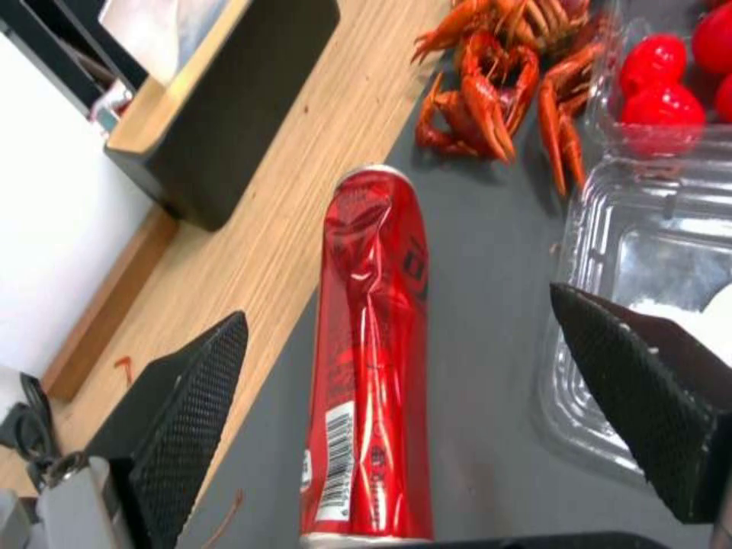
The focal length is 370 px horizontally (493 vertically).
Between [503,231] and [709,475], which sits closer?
[709,475]

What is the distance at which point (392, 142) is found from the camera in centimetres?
30.2

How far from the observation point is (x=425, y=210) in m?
0.261

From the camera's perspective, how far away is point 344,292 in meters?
0.205

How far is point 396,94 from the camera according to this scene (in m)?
0.321

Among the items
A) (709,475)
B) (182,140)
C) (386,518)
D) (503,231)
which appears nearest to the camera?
(709,475)

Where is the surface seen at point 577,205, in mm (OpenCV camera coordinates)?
(119, -30, 204)

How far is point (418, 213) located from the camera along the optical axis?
0.226 metres

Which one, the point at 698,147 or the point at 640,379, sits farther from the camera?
the point at 698,147

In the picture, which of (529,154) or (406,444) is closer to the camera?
(406,444)

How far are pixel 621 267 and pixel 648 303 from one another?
0.057 feet

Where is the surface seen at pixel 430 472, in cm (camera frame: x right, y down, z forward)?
(3.6, 7.7, 19.7)

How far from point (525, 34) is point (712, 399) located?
0.233 metres

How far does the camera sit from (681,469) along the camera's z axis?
0.242 feet

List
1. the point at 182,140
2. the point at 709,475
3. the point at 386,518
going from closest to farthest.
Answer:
the point at 709,475 → the point at 386,518 → the point at 182,140

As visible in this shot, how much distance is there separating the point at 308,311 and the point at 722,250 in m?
0.233

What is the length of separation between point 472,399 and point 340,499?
82 mm

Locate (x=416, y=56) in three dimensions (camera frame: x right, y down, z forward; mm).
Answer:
(47, -145, 323)

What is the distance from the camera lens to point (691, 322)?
0.167 m

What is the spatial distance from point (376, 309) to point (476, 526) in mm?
92

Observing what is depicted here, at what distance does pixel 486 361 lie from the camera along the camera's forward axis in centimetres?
20.5

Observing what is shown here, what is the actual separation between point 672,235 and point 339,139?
24.2 cm

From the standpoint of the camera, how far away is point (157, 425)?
74 millimetres
